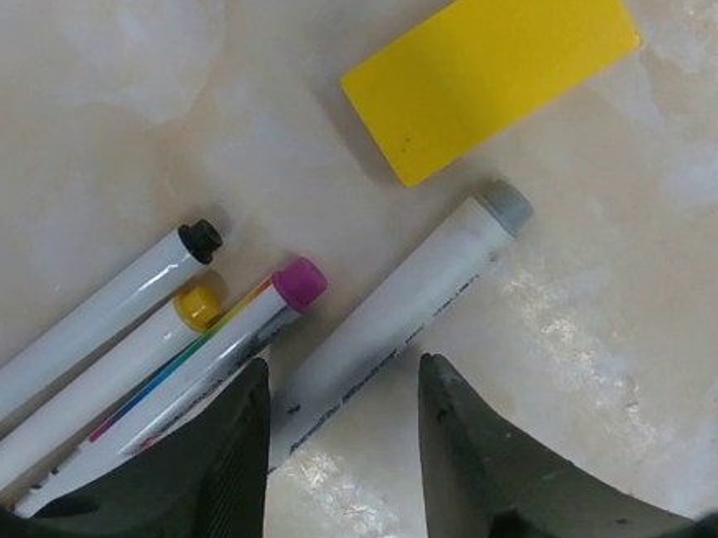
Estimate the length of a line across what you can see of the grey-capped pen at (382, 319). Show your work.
Real size ≈ 1.3 cm
Endpoints: (364, 301), (408, 345)
Apparent size = √((408 - 364)² + (345 - 301)²) = 62 px
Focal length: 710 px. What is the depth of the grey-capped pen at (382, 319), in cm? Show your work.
Depth = focal length · real size / apparent size = 710 · 1.3 / 62 = 14.9 cm
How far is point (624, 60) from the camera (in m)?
0.138
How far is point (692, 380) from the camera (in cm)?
15.1
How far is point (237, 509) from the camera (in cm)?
9.3
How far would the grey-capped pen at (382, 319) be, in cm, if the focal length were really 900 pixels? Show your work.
Depth = focal length · real size / apparent size = 900 · 1.3 / 62 = 18.9 cm
